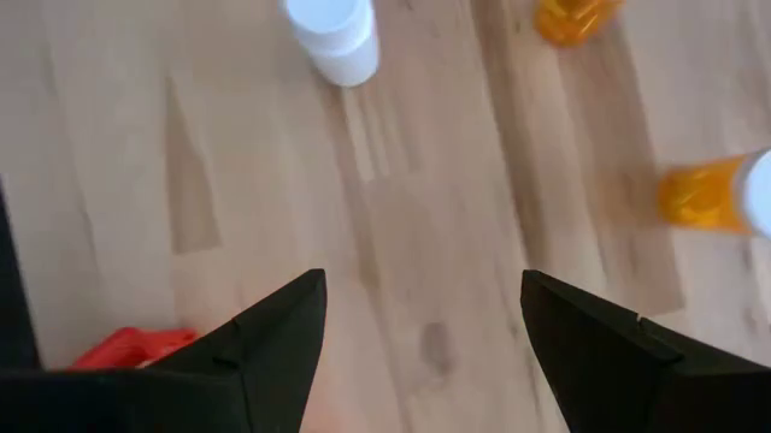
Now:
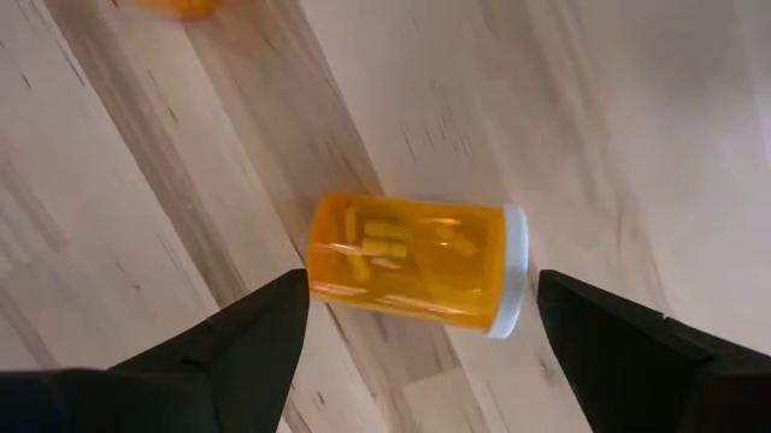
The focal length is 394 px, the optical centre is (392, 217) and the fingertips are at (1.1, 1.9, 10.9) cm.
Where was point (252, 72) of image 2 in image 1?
[591, 86]
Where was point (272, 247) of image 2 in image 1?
[571, 188]
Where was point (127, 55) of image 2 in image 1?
[513, 58]
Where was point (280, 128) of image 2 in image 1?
[599, 120]
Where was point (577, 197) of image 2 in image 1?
out of view
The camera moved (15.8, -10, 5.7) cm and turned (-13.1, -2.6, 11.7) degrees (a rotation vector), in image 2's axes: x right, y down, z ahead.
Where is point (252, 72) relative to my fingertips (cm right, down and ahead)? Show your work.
Match in image 1: (591, 86)
Lens distortion: small
Corrected for the turn = (591, 86) rotated by (13.1, 2.6, -11.7) degrees = (596, -77)
Shift in x = 596 − 252 = 344 px
Pixels from centre = 596 − 392 = 204 px
Depth = (focal length × move right − pixels from centre × move ahead) ÷ shift = (394 × 15.8 − 204 × 5.7) ÷ 344 = (6225.2 − 1162.8) ÷ 344 = 5062.4 ÷ 344 = 14.7 cm
Right of the camera = (x − centre x) × depth ÷ focal length = (252 − 392) × 14.7 ÷ 394 = -5.2 cm
Down from the camera = (y − centre y) × depth ÷ focal length = (72 − 217) × 14.7 ÷ 394 = -5.4 cm
From the fingertips = (right, down, depth) − fingertips = (-5.2, -5.4, 14.7) − (1.1, 1.9, 10.9) = (-6.3, -7.3, 3.8) cm
Between the fingers? no
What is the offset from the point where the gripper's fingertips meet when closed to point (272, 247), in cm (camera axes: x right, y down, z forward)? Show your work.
Match in image 1: (571, 188)
Lens distortion: small
Corrected for the turn = (571, 188) rotated by (13.1, 2.6, -11.7) degrees = (584, 52)
Shift in x = 584 − 272 = 312 px
Pixels from centre = 584 − 392 = 192 px
Depth = (focal length × move right − pixels from centre × move ahead) ÷ shift = (394 × 15.8 − 192 × 5.7) ÷ 312 = (6225.2 − 1094.4) ÷ 312 = 5130.8 ÷ 312 = 16.4 cm
Right of the camera = (x − centre x) × depth ÷ focal length = (272 − 392) × 16.4 ÷ 394 = -5.0 cm
Down from the camera = (y − centre y) × depth ÷ focal length = (247 − 217) × 16.4 ÷ 394 = 1.2 cm
From the fingertips = (right, down, depth) − fingertips = (-5.0, 1.2, 16.4) − (1.1, 1.9, 10.9) = (-6.1, -0.7, 5.5) cm
Between the fingers? no
